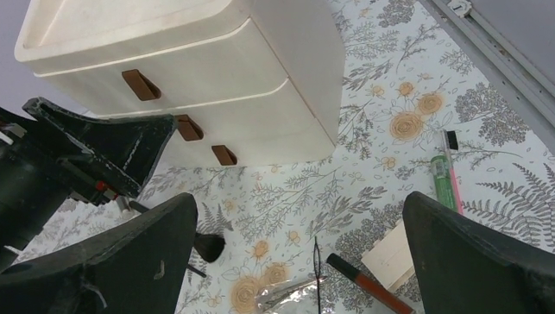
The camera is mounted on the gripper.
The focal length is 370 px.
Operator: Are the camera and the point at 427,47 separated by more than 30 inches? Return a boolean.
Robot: False
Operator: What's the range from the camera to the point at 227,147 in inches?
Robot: 19 inches.
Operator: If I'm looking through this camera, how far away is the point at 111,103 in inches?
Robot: 17 inches.
